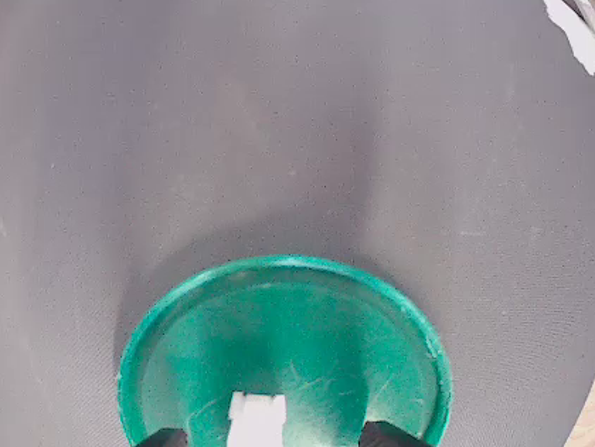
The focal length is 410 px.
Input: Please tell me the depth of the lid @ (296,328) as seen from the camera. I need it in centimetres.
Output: 9.0
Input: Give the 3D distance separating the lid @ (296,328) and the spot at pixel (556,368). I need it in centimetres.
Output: 9.6
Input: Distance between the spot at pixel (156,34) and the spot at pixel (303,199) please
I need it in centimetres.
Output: 6.3
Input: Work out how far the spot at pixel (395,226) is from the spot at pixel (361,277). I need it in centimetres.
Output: 1.6
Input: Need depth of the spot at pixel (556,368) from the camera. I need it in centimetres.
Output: 9.6
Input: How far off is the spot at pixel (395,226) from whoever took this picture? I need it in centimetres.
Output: 9.4
